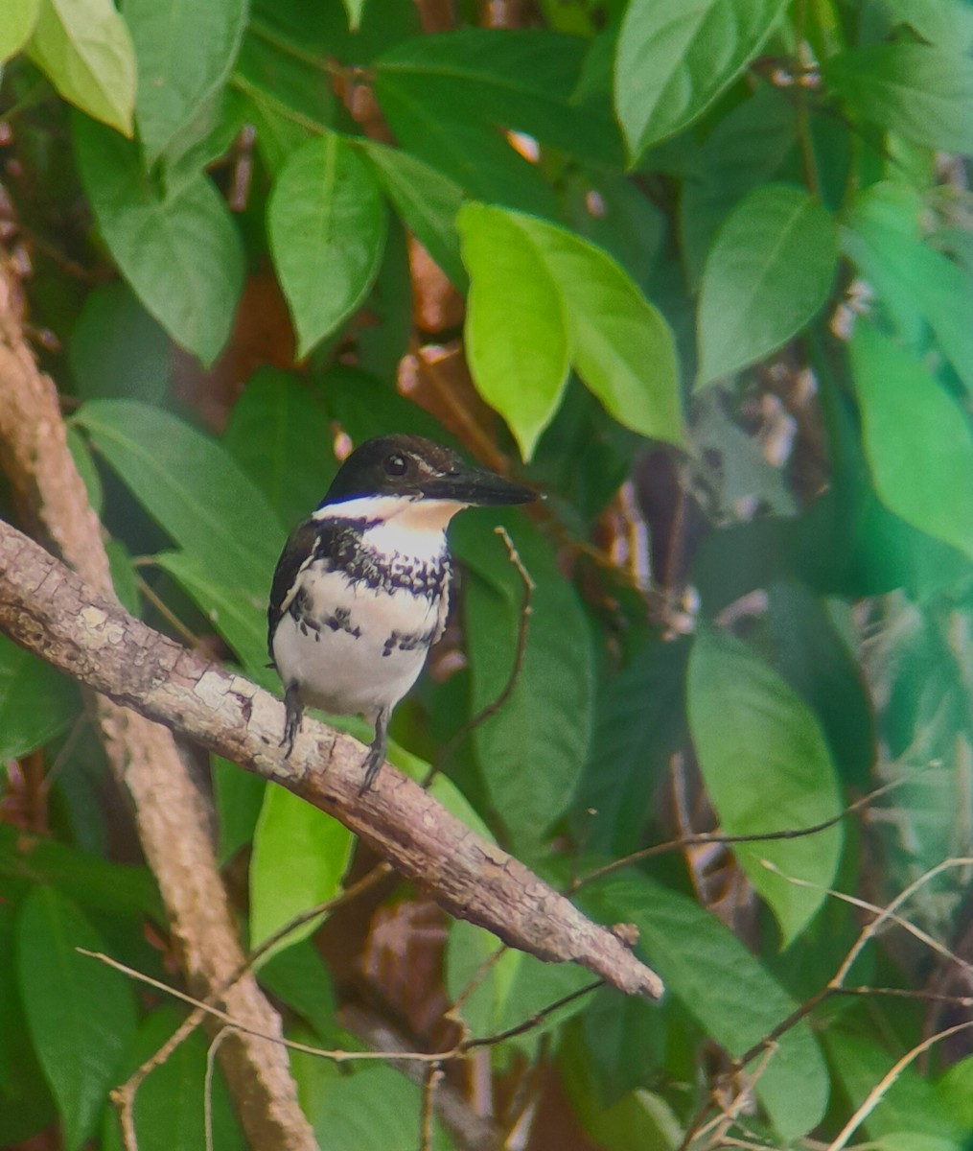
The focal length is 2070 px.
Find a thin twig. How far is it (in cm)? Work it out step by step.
Pixel: (736, 838)
Opposite edges: (568, 888), (911, 781)
Span in pixels = sqrt((911 - 568)^2 + (888 - 781)^2) = 359 px
Real span ≈ 12.3 cm
Distance from the camera = focal length * real span / span in pixels = 2070 * 12.3 / 359 = 70.9 cm
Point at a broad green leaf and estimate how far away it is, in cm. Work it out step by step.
Pixel: (544, 678)
Opposite edges: (507, 517), (542, 834)
Span in pixels = sqrt((542 - 507)^2 + (834 - 517)^2) = 319 px
Real span ≈ 13.0 cm
Distance from the camera = focal length * real span / span in pixels = 2070 * 13.0 / 319 = 84.4 cm
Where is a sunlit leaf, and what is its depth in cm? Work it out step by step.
Pixel: (764, 773)
Opposite edges: (715, 631), (812, 914)
Span in pixels = sqrt((812 - 715)^2 + (914 - 631)^2) = 299 px
Real span ≈ 11.5 cm
Distance from the camera = focal length * real span / span in pixels = 2070 * 11.5 / 299 = 79.6 cm
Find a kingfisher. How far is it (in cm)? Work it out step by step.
Pixel: (370, 581)
Opposite edges: (288, 754), (432, 443)
Span in pixels = sqrt((432 - 288)^2 + (754 - 443)^2) = 343 px
Real span ≈ 12.3 cm
Distance from the camera = focal length * real span / span in pixels = 2070 * 12.3 / 343 = 74.2 cm
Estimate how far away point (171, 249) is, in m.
0.768
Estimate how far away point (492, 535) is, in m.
0.850
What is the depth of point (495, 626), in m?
0.852
